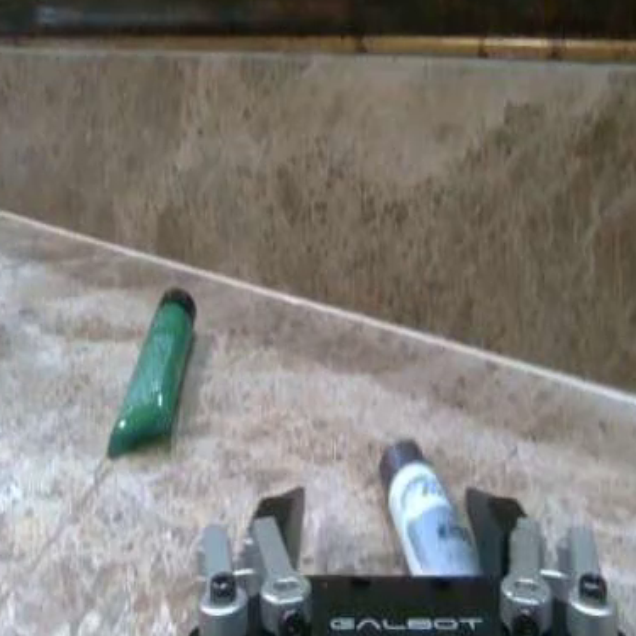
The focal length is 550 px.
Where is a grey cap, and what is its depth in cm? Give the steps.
Position in the image: (406, 451)
Edges: (380, 471), (420, 448)
Apparent size = sqrt((420 - 380)^2 + (471 - 448)^2) = 46 px
Real size: about 1.9 cm
Depth = focal length * real size / apparent size = 550 * 1.9 / 46 = 22.7 cm
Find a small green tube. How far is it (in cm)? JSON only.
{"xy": [148, 407], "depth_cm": 28.0}
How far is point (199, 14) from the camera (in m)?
0.35
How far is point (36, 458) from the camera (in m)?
0.28
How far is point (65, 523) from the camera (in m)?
0.25
